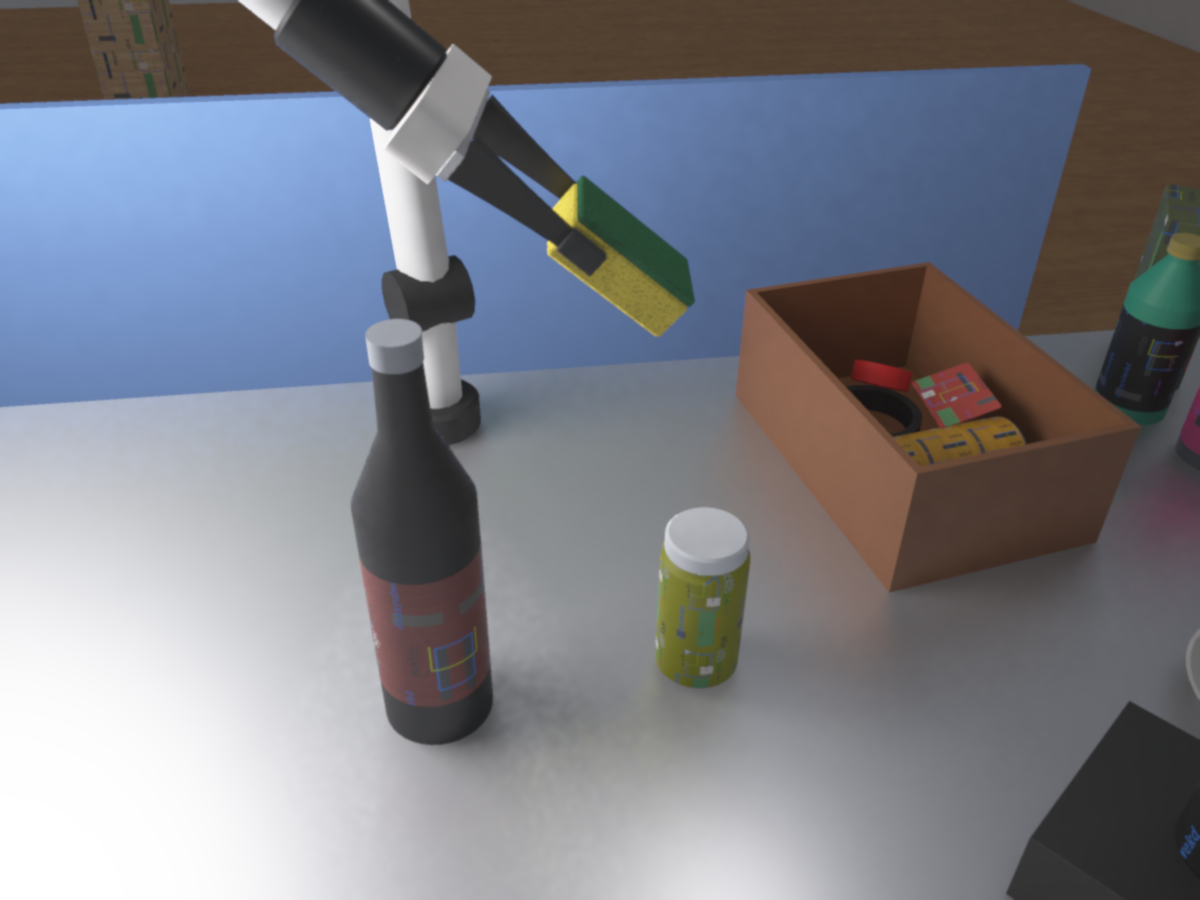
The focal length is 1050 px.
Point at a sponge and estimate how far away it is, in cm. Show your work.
Pixel: (630, 260)
Endpoints: (554, 206), (685, 311)
Span in the image = √((685 - 554)² + (311 - 206)²) = 168 px
Real span ≈ 10.3 cm
Distance = focal length × real span / span in the image = 1050 × 10.3 / 168 = 64.4 cm
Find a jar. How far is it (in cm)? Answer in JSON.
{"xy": [701, 597], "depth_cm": 69.5}
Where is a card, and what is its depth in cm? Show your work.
Pixel: (955, 395)
Endpoints: (926, 405), (984, 384)
Span in the image = √((984 - 926)² + (405 - 384)²) = 62 px
Real span ≈ 5.4 cm
Distance = focal length × real span / span in the image = 1050 × 5.4 / 62 = 91.5 cm
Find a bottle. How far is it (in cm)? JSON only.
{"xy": [1154, 334], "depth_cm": 97.4}
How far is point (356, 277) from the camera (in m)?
1.37
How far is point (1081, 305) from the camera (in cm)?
252.4
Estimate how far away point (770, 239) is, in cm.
142.6
